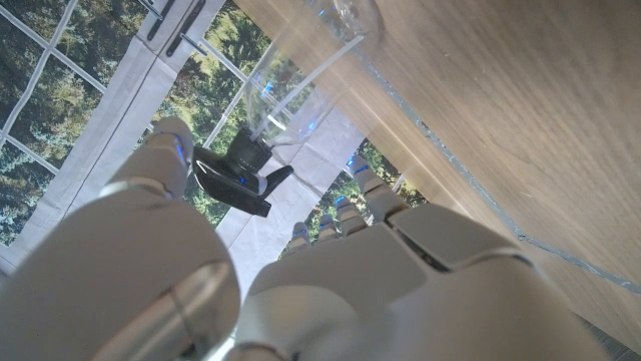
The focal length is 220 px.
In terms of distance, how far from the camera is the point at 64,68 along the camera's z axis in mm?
452

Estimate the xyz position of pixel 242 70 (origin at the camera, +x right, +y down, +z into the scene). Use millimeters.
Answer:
(-151, -220, 467)

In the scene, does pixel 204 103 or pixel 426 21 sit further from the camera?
pixel 204 103

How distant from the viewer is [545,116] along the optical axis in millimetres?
121

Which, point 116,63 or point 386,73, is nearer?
point 386,73

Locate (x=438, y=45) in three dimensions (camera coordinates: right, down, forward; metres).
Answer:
(0.076, -0.080, 0.139)

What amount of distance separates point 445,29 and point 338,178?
399 millimetres

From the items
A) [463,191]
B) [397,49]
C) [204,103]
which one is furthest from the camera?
[204,103]

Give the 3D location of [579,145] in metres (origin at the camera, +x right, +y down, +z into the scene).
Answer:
(0.140, -0.019, 0.119)

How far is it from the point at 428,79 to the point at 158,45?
1.710 feet

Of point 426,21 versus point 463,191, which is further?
point 463,191

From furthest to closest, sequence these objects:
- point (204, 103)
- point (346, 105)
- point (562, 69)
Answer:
point (204, 103), point (346, 105), point (562, 69)

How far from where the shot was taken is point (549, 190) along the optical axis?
0.546ft

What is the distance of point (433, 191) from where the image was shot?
427 mm

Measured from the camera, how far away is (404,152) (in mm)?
375

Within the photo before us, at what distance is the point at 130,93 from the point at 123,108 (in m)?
0.033

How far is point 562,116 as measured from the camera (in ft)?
0.372

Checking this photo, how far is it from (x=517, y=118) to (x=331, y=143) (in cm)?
38.1

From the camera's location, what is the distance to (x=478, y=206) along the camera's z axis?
303 mm

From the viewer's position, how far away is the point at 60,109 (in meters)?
0.466

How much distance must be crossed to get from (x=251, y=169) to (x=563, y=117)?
0.634ft

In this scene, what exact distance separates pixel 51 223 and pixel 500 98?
79.9 centimetres

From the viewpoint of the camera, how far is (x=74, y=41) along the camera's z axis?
44.5 cm
